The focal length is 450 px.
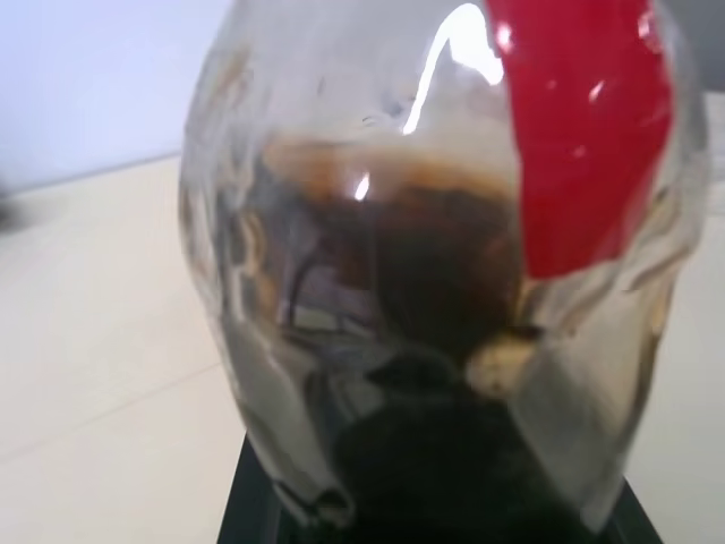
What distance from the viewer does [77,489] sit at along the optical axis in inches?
6.96

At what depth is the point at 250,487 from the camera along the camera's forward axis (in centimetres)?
6.5

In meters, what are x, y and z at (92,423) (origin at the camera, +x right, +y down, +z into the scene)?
(-0.123, 0.068, 0.204)

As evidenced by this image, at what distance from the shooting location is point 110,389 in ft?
0.72

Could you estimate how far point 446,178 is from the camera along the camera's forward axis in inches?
8.37

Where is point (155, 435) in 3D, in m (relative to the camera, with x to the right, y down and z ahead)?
(-0.090, 0.071, 0.196)

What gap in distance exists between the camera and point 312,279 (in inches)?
7.49

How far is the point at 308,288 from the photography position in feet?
0.62

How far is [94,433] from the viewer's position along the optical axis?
199mm

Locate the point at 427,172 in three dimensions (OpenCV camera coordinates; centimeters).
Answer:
(3.1, -4.7, 21.3)

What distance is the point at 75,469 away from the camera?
18.4 cm

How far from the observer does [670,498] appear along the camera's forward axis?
15.5cm
